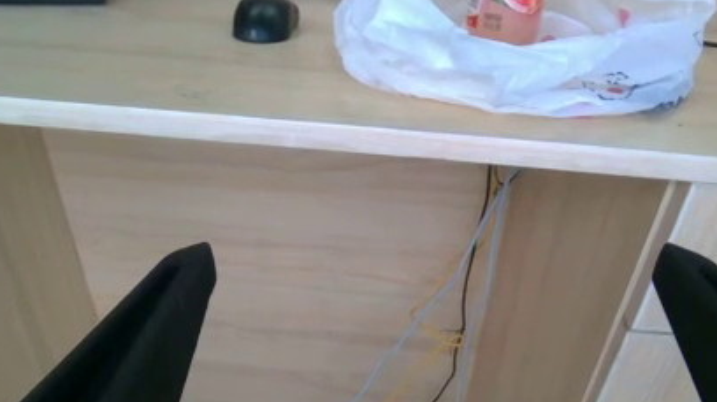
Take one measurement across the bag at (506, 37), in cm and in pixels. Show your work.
Physical size: about 28.7 cm
Edge pixels: (336, 37), (702, 37)
Apparent size = 702 - 336 = 366 px
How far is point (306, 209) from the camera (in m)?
0.941
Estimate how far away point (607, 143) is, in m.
0.385
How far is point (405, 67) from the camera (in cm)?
38.1
